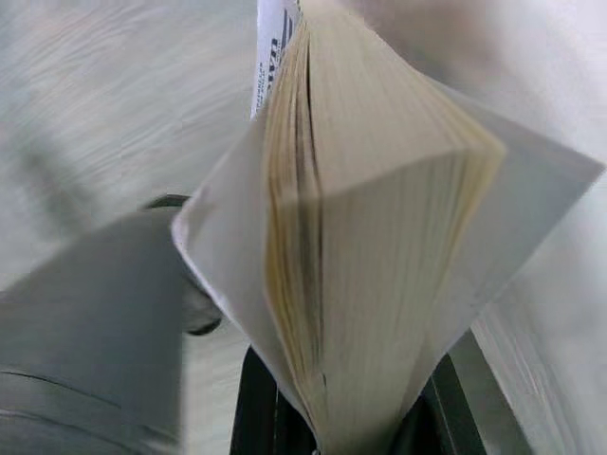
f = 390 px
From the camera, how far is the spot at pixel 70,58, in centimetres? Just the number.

63.2

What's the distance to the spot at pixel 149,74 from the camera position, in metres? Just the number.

0.626

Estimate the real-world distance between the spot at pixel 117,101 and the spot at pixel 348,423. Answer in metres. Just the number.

0.697

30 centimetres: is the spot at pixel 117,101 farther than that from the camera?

yes

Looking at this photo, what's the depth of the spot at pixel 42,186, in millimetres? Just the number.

684

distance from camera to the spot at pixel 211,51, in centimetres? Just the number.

60.4

